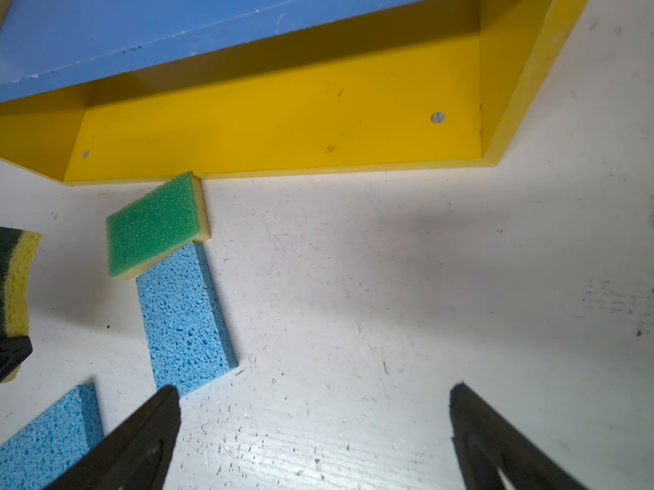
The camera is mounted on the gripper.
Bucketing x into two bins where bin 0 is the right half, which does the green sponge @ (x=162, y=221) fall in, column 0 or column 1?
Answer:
Column 1
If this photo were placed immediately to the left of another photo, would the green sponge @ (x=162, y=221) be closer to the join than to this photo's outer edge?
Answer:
No
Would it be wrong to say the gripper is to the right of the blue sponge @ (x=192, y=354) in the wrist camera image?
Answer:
No
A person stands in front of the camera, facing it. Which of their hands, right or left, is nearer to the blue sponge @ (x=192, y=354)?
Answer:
Right
